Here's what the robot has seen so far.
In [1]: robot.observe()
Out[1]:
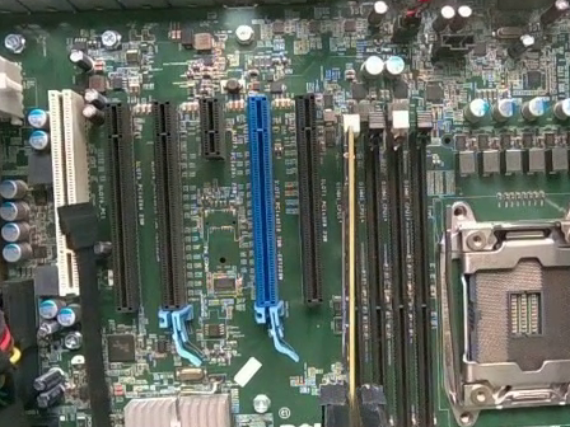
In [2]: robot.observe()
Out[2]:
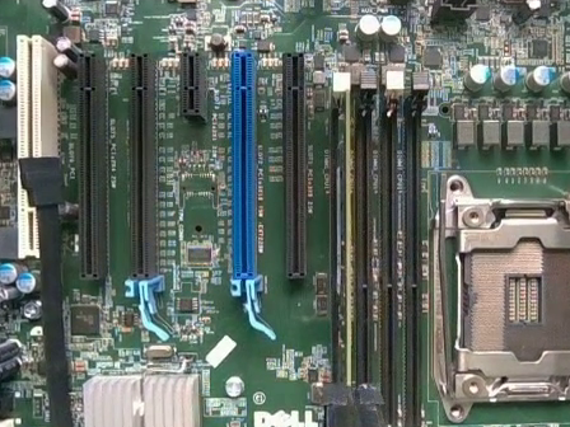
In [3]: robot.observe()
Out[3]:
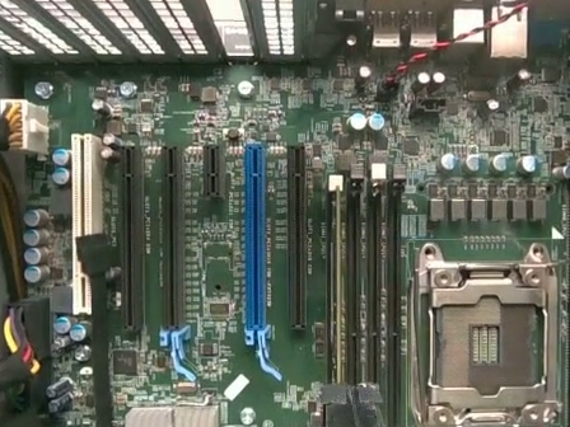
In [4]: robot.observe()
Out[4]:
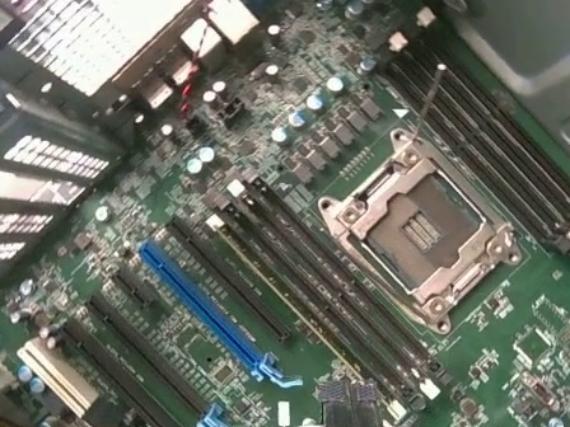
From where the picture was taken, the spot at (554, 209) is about 276 mm away.
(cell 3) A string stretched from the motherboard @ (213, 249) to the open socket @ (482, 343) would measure 146 mm.
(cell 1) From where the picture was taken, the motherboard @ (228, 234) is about 227 mm away.
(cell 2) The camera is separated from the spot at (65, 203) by 202 mm.
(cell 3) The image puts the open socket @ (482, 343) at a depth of 248 mm.
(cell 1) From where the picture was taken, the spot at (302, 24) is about 226 mm away.
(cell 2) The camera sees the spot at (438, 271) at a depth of 205 mm.
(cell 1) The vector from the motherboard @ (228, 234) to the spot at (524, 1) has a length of 166 mm.
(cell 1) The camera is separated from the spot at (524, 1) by 214 mm.
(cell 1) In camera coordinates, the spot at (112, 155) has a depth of 219 mm.
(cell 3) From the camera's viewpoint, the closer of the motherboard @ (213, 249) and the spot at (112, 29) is the spot at (112, 29).
